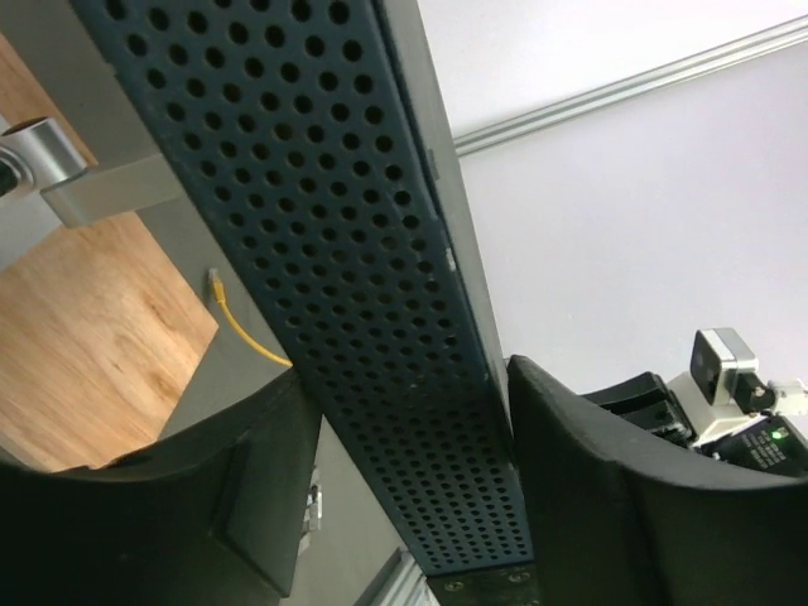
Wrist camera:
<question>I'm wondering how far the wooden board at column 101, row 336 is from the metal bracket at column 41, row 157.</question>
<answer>5.6 inches</answer>
